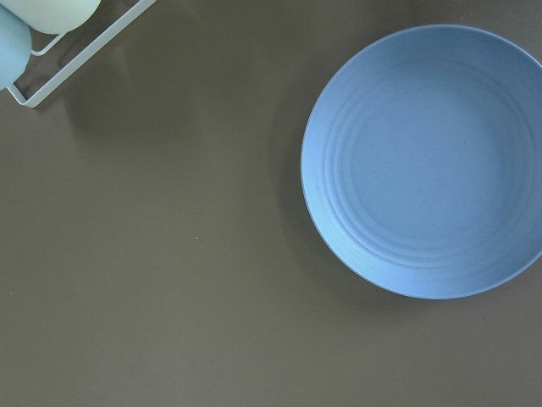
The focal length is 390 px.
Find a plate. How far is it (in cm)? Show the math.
Position in the image: (422, 148)
Endpoints: (421, 26), (421, 297)
Size in the image = 297 - 26 = 271 px
Real size: about 22.7 cm
Depth = focal length * real size / size in the image = 390 * 22.7 / 271 = 32.7 cm
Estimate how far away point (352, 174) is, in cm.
35.2
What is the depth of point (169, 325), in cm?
37.7
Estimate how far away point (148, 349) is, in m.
0.38
